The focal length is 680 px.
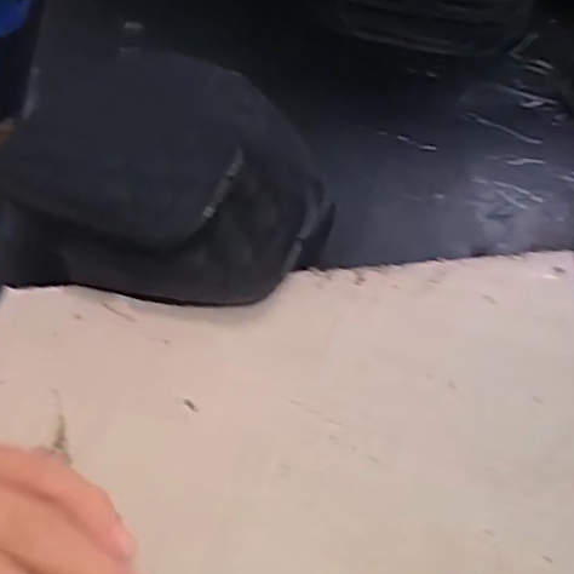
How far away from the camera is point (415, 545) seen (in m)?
0.214

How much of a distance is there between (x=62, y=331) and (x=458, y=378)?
0.149m

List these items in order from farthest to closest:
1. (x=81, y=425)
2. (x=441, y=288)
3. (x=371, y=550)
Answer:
(x=441, y=288) > (x=81, y=425) > (x=371, y=550)

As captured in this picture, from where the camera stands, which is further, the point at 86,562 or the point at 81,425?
the point at 81,425

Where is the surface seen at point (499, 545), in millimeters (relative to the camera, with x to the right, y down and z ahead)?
(69, 84, 214)

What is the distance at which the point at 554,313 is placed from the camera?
0.872ft

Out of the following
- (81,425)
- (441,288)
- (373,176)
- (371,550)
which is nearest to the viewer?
(371,550)

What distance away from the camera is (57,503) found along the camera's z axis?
0.632ft

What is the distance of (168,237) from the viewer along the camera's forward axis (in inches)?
10.47

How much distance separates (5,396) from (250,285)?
95 mm

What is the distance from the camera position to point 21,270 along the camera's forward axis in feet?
0.923

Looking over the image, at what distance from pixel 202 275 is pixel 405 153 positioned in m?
0.142

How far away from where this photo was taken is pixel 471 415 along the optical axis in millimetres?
241

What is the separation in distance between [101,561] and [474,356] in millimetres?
145

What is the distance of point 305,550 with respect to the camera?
0.702 feet

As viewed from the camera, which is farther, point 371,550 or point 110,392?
point 110,392

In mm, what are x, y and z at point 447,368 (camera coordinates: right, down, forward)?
(60, 30, 248)

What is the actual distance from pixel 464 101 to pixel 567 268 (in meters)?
0.133

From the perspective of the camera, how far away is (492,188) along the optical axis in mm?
336

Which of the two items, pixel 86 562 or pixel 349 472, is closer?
pixel 86 562

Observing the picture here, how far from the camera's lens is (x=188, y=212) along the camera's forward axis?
0.265 meters

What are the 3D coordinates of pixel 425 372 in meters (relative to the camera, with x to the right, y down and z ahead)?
(0.051, 0.032, 0.247)

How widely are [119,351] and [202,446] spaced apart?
5.1cm
